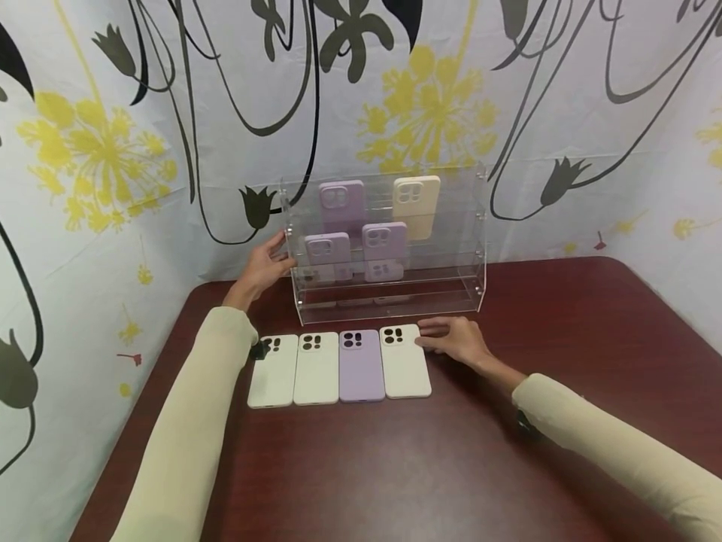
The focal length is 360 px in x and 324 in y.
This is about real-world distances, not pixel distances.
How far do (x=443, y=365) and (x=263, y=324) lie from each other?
1.178 feet

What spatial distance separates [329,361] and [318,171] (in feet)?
1.273

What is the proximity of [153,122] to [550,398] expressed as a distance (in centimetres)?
76.1

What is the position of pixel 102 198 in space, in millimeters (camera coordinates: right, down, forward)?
(-428, -134, 579)

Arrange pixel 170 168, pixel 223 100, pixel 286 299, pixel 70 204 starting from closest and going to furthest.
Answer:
pixel 70 204, pixel 223 100, pixel 170 168, pixel 286 299

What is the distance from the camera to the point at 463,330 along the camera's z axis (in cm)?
59.3

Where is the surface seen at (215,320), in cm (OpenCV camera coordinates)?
(-19.1, 7.1, 46.4)

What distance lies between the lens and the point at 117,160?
1.877 feet

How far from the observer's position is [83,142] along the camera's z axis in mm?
523

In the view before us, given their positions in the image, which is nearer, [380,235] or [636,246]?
[380,235]

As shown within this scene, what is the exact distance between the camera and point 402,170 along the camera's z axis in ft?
2.217

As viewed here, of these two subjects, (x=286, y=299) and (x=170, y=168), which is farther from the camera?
(x=286, y=299)

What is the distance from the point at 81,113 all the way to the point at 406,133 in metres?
0.499

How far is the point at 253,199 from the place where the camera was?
2.247ft

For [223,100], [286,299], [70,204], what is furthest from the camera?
[286,299]

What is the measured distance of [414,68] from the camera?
0.561 metres

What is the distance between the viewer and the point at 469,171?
0.665 m

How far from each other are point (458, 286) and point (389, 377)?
291 millimetres

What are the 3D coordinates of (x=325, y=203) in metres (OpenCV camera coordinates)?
(-0.061, -0.127, 0.605)

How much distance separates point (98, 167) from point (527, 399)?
2.415ft

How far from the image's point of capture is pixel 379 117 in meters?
0.608

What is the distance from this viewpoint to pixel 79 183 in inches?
21.08

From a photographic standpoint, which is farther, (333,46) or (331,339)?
(331,339)
